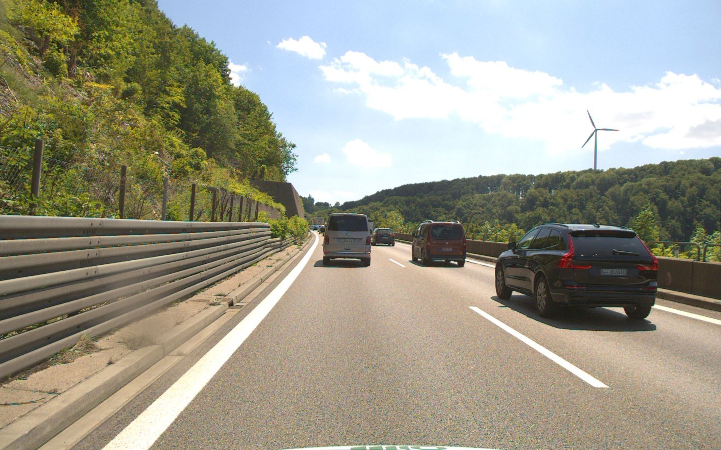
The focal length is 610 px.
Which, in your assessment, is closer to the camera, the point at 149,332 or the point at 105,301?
the point at 105,301

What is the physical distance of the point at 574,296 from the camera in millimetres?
9655

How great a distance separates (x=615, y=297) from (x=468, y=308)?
10.6ft

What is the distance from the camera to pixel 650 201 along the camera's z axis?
2690cm

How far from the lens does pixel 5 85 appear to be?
15375 millimetres

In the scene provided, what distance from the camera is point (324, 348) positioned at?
7601 mm

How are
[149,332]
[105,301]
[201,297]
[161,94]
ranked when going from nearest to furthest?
1. [105,301]
2. [149,332]
3. [201,297]
4. [161,94]

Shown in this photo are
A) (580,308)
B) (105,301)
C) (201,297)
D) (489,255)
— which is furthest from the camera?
(489,255)

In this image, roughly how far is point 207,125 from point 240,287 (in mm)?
55195

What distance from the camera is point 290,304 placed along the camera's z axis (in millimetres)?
11800

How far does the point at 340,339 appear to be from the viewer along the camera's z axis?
26.3 feet

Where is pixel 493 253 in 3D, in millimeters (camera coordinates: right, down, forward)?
(6554, 1575, 31180)

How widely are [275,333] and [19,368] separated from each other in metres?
3.79

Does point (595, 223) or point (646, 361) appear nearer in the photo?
point (646, 361)

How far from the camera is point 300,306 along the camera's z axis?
37.2 feet

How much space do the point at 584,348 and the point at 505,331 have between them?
1.42 m

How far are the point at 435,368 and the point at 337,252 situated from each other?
16115 mm

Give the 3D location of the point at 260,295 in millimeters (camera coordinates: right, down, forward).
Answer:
(-2285, 1521, 13018)

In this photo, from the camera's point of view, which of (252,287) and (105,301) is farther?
(252,287)

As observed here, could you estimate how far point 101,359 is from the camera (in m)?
6.17

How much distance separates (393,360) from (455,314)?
12.9ft

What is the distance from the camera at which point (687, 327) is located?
969 centimetres

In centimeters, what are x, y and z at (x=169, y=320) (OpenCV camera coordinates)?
(-283, 137, 871)
